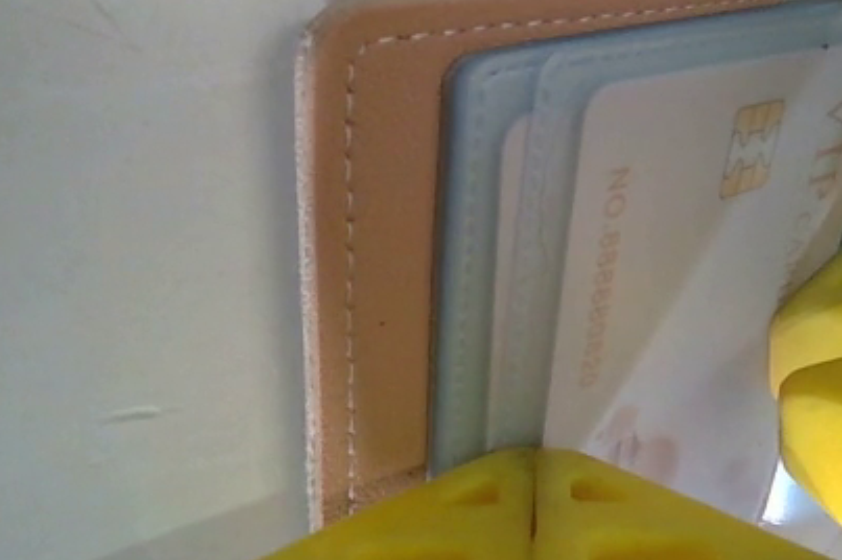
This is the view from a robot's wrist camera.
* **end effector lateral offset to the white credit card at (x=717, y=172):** right 0.8 inches
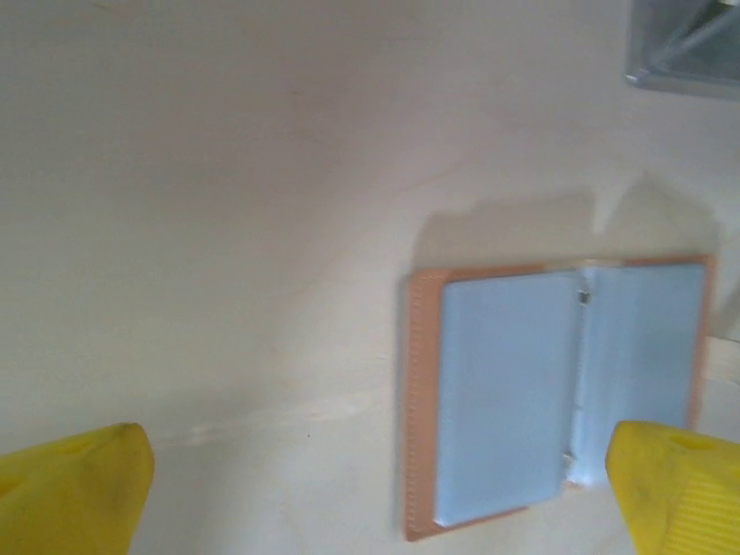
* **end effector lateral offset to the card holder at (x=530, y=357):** right 2.3 inches
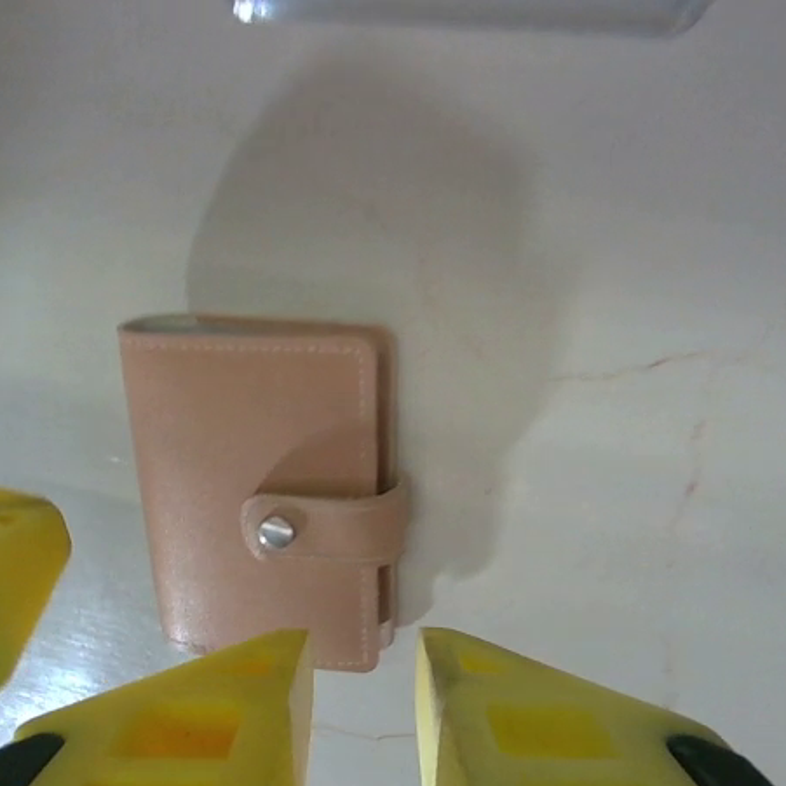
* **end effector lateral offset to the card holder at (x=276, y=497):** left 0.9 inches
